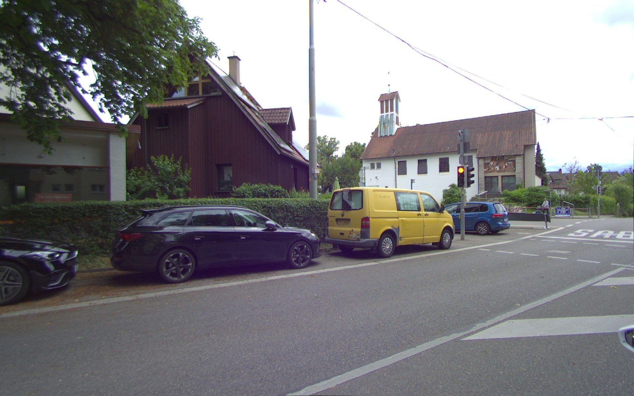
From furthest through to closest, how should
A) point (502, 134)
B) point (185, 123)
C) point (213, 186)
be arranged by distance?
point (502, 134)
point (213, 186)
point (185, 123)

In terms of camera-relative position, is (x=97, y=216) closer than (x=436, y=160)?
Yes

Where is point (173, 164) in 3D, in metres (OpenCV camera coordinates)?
(-6.26, -1.49, 13.90)

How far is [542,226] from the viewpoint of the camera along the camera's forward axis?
18149mm

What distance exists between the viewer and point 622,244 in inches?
441

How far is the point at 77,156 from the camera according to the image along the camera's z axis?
38.9ft

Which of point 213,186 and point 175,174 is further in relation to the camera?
point 213,186

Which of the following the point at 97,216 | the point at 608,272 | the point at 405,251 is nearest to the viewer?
the point at 608,272

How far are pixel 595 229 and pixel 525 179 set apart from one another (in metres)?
31.4

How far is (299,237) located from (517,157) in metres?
43.8

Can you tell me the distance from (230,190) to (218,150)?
6.70 feet

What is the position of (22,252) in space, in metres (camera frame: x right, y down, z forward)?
(-4.46, 0.75, 4.90)

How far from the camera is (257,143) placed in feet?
52.8

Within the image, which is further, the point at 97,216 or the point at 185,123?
the point at 185,123

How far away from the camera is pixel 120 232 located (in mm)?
5863

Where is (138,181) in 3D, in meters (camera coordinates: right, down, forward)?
(-7.92, -0.80, 14.27)

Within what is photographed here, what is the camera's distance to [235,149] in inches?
643

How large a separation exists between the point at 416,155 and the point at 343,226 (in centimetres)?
4553

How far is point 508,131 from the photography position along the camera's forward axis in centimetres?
4619

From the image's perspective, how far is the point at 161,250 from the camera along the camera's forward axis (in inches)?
239

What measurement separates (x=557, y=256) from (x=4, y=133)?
17.3m

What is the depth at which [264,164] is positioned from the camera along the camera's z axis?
16050 millimetres

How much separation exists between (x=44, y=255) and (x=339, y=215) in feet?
21.5
